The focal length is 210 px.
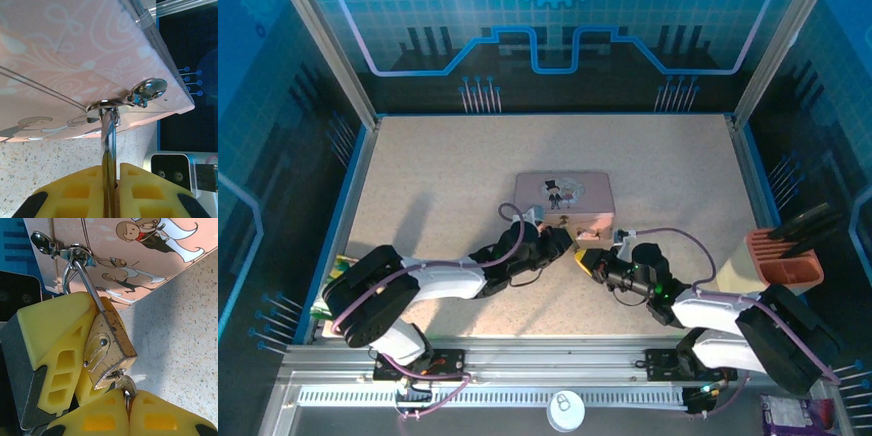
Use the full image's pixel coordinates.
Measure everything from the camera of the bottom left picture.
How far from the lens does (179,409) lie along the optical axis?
0.071 metres

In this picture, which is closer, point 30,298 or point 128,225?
point 128,225

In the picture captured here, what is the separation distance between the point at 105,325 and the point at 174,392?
203 millimetres

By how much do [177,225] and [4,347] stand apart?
0.110 meters

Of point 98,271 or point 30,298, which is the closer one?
point 98,271

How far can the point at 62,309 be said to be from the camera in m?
0.100

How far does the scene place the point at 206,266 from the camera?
7.13 inches

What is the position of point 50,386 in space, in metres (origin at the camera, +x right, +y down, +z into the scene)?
(-0.028, 0.029, 0.102)

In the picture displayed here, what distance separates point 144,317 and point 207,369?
0.517 feet

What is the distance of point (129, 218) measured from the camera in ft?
0.262

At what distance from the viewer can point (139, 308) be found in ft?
1.162

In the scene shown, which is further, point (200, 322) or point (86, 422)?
point (200, 322)

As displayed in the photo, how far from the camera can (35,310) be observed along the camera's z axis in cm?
10.4

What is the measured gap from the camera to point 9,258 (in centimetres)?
73.3

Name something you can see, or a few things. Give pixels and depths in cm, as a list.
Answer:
- hasp [69, 250]: 11.3 cm
- pink tin [168, 227]: 7.8 cm
- padlock [106, 346]: 9.0 cm

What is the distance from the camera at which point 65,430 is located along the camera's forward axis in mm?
63

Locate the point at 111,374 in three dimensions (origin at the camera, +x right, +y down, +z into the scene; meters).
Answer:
(0.001, 0.021, 0.093)
